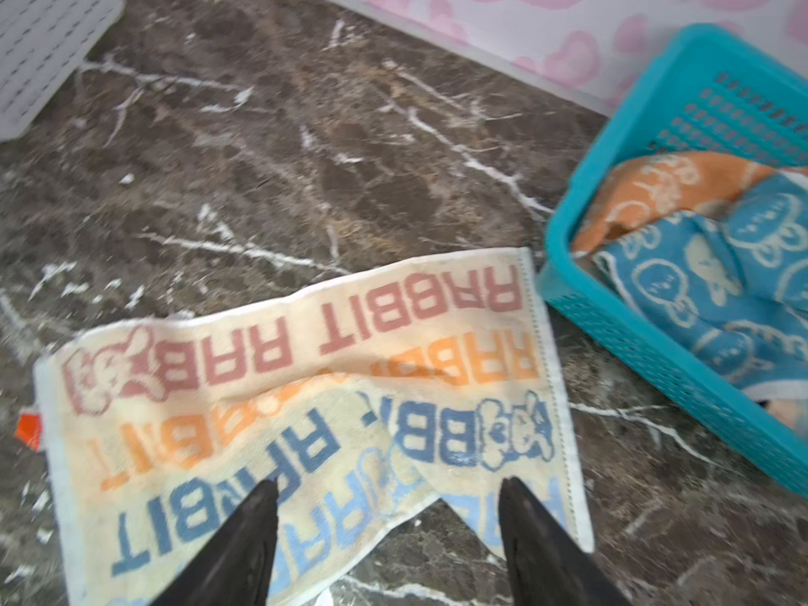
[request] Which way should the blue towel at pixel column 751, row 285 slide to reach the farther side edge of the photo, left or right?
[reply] left
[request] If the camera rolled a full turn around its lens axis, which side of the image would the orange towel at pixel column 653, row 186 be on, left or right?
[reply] right
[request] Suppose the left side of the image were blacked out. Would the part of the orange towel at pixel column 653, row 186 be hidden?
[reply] no
